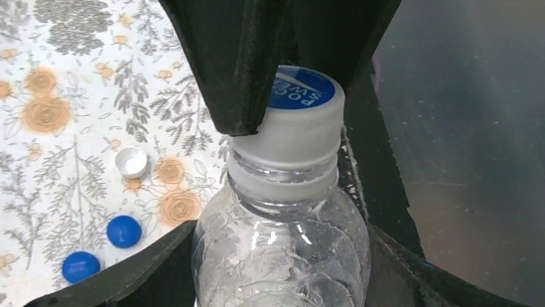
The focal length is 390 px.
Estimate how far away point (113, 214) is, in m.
0.379
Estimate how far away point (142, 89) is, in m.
0.432
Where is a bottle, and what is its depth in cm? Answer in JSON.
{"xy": [280, 260], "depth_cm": 11.1}
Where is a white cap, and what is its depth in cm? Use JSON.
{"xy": [298, 137], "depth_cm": 9.2}
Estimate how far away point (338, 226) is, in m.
0.116
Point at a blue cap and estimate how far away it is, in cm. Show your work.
Location: (124, 229)
Opposite edges: (107, 231), (141, 231)
Span in pixels = 141 - 107 = 34 px
Real span ≈ 3.0 cm
Distance = focal length * real span / span in pixels = 390 * 3.0 / 34 = 34.4 cm
